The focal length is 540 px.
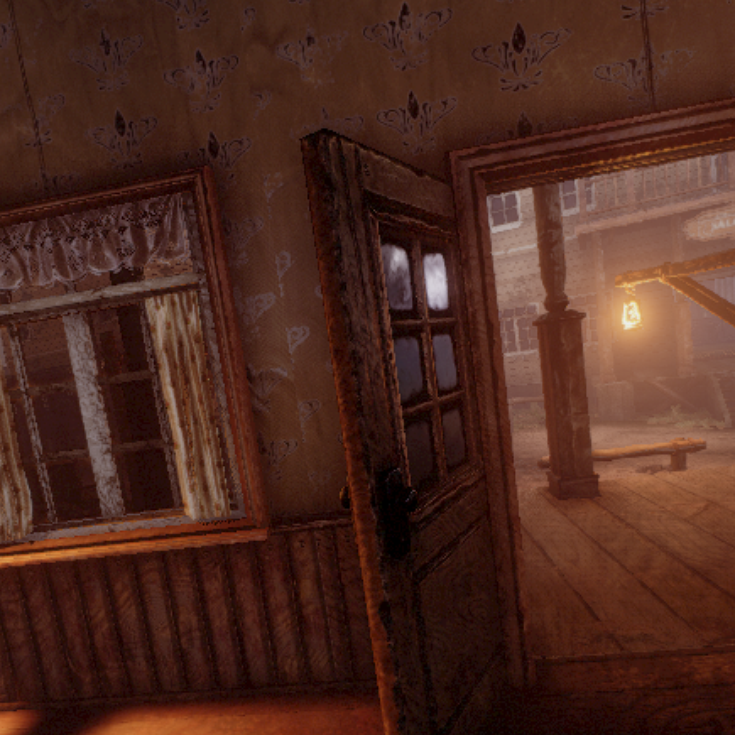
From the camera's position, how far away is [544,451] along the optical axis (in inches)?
458

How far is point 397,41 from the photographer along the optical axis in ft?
7.93

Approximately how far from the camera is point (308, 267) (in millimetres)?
2445

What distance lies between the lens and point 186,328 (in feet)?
7.91

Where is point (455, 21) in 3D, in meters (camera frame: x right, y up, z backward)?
(0.34, 1.38, -2.41)

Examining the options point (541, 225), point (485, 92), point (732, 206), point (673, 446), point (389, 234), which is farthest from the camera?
point (732, 206)

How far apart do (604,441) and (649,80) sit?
34.8 feet

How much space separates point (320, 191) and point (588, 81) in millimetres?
1436

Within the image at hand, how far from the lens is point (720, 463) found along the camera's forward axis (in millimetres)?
9149

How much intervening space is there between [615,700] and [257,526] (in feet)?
5.53

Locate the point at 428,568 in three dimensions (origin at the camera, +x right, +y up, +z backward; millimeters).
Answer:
(210, -714, -1861)

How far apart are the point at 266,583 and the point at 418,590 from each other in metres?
0.97

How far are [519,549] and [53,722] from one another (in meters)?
2.41

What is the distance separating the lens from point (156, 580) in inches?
96.6

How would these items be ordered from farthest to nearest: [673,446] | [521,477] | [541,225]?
1. [521,477]
2. [673,446]
3. [541,225]

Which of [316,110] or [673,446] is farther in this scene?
[673,446]

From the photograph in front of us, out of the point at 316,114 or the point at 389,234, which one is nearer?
the point at 389,234

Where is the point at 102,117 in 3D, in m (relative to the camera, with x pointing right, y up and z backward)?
(-1.19, 1.10, -2.45)

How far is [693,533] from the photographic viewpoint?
12.8ft

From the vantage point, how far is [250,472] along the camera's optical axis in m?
2.38

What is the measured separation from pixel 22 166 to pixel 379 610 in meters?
2.47

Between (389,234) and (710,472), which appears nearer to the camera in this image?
(389,234)

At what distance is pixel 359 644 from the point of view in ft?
8.01
